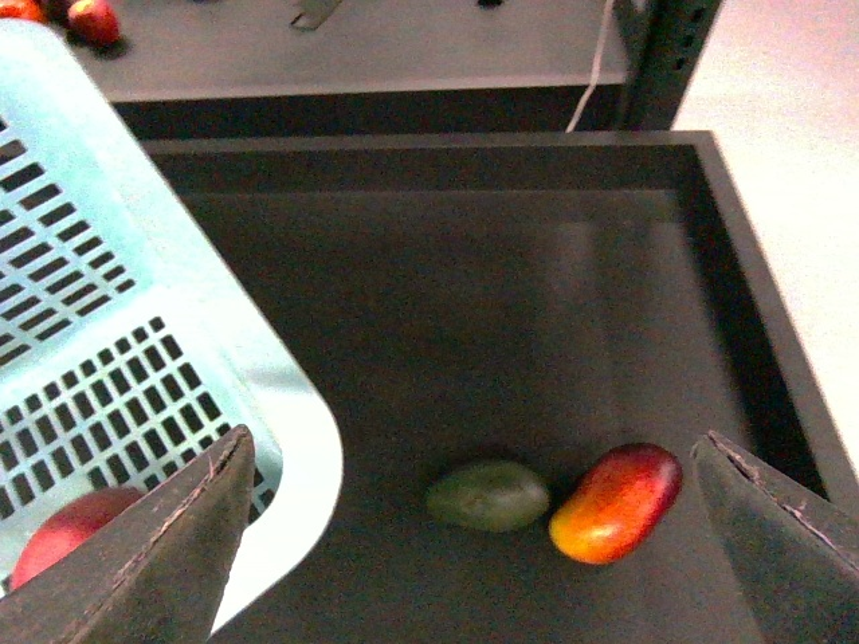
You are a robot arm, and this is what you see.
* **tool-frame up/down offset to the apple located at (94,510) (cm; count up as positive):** -16
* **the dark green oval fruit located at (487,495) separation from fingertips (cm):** 34
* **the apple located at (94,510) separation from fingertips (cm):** 28
